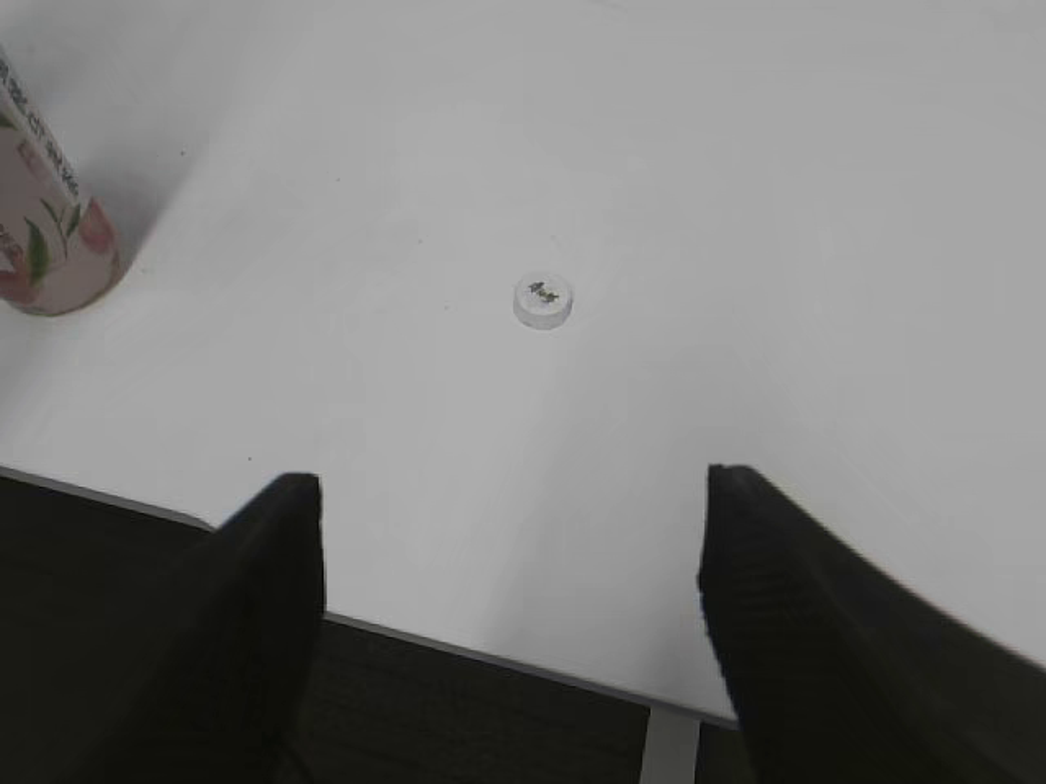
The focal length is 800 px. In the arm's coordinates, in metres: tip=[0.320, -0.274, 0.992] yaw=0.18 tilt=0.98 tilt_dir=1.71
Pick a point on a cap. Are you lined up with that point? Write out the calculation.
Cap: at (543, 301)
Spot straight below the gripper: (471, 731)
Error right in the image ≈ 0.034 m
Error up in the image ≈ 0.207 m
Image right, in the arm's axes = (cos(yaw), sin(yaw)) = (cos(0.18), sin(0.18)) = (0.984, 0.179)
Image up, in the arm's axes = (-sin(yaw), cos(yaw)) = (-0.179, 0.984)
Move = error right × image right + error up × image up = 0.034 × (0.984, 0.179) + 0.207 × (-0.179, 0.984) = (-0.004, 0.210) m
Goal = tip + move = (0.320, -0.274) + (-0.004, 0.210) = (0.316, -0.064) m
Distance to move = √((-0.004)² + 0.210²) = 0.210 m
Lined up (within 0.02 m)? 0.210 ≥ 0.02, so no
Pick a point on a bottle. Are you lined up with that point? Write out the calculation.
Bottle: at (48, 231)
Spot straight below the gripper: (471, 731)
Error right in the image ≈ -0.201 m
Error up in the image ≈ 0.208 m
Image right, in the arm's axes = (cos(yaw), sin(yaw)) = (cos(0.18), sin(0.18)) = (0.984, 0.179)
Image up, in the arm's axes = (-sin(yaw), cos(yaw)) = (-0.179, 0.984)
Move = error right × image right + error up × image up = -0.201 × (0.984, 0.179) + 0.208 × (-0.179, 0.984) = (-0.235, 0.169) m
Goal = tip + move = (0.320, -0.274) + (-0.235, 0.169) = (0.085, -0.105) m
Distance to move = √((-0.235)² + 0.169²) = 0.289 m
Lined up (within 0.02 m)? 0.289 ≥ 0.02, so no
